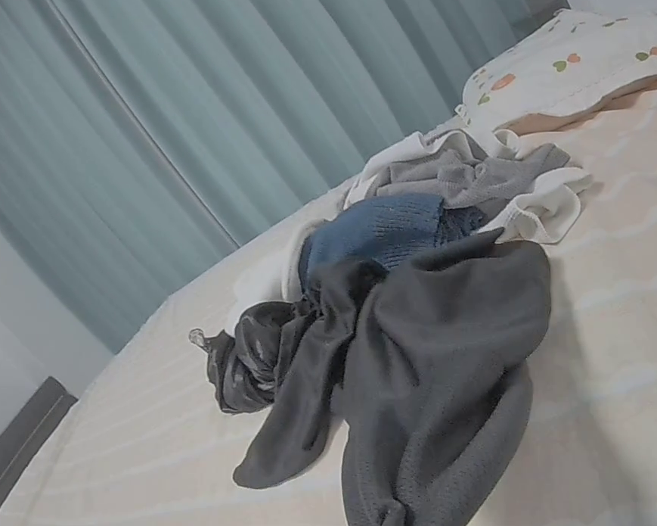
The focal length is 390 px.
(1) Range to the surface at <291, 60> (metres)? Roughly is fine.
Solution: 1.55 m.
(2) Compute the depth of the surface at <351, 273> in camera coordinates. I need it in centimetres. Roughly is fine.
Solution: 33 cm.
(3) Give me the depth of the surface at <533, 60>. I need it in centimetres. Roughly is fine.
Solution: 59 cm.
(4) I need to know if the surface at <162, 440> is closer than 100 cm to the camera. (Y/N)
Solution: Y.
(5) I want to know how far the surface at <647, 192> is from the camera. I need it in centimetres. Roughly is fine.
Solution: 29 cm.
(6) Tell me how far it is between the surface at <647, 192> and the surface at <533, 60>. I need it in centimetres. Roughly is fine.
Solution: 42 cm.
